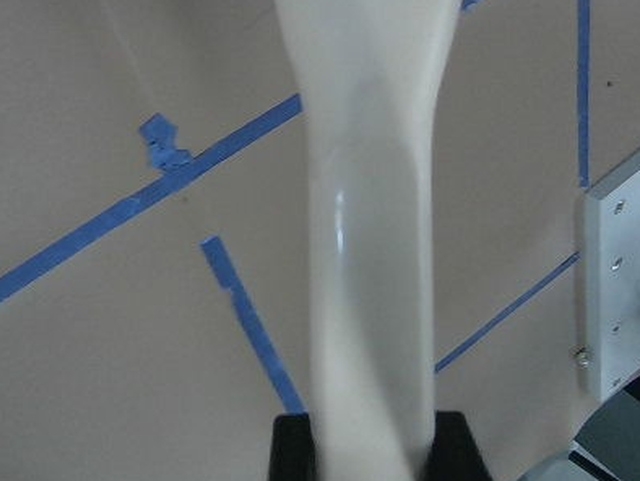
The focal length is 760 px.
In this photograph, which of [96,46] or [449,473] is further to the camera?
[96,46]

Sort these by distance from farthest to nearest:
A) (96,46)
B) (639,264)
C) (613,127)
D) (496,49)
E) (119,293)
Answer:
(639,264) > (613,127) > (496,49) > (119,293) > (96,46)

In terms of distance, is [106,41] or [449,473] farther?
[106,41]

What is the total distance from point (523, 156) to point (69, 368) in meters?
0.263

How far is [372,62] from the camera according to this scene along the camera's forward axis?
5.07 inches

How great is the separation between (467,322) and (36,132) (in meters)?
0.299

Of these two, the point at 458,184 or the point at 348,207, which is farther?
the point at 458,184

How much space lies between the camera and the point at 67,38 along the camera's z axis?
0.824 ft

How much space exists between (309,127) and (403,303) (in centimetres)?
3.6

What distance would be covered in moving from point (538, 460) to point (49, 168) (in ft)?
1.677

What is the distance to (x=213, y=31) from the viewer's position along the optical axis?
0.280m

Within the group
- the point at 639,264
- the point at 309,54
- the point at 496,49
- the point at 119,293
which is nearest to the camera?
the point at 309,54

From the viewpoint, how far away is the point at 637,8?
41.7 centimetres

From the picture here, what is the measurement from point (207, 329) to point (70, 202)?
0.098 metres

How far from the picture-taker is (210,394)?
376mm

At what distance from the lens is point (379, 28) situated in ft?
0.416

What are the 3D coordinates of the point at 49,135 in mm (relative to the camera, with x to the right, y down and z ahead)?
(-96, -37, 266)

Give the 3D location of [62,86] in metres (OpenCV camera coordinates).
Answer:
(-0.089, -0.053, 0.259)

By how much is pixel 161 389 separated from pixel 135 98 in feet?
0.477

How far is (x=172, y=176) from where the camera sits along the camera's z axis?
30.5cm

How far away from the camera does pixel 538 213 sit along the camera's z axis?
0.460 meters

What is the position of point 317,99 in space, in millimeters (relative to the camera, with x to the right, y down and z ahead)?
(0, -25, 133)

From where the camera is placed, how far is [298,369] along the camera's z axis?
15.94 inches
